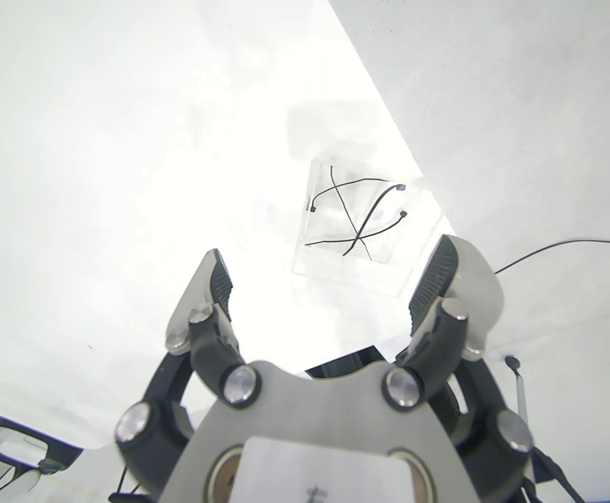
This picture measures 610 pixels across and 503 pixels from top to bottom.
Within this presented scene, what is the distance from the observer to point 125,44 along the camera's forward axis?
14.9 cm

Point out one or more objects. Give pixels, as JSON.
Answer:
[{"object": "thin black cable", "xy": [534, 253]}, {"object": "shallow clear tray", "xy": [349, 277]}]

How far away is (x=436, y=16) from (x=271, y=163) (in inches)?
34.59

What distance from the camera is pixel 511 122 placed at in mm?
755

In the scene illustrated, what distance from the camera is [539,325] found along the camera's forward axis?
1084mm

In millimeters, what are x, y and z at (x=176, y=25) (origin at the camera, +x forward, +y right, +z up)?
(142, -98, 141)

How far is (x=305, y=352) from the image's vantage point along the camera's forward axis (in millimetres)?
288

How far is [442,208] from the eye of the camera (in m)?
0.18

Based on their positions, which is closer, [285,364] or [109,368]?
[285,364]

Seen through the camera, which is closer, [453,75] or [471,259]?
[471,259]

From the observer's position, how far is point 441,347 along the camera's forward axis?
66 millimetres

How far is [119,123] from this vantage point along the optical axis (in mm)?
174

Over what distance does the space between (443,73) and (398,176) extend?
0.81m

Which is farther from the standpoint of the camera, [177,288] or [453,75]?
[453,75]

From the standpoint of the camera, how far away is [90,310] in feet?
0.95

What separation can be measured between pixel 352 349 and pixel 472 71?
93.7cm

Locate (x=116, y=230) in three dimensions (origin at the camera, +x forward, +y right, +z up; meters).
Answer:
(0.224, -0.218, 0.005)

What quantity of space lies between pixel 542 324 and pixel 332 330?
1411mm
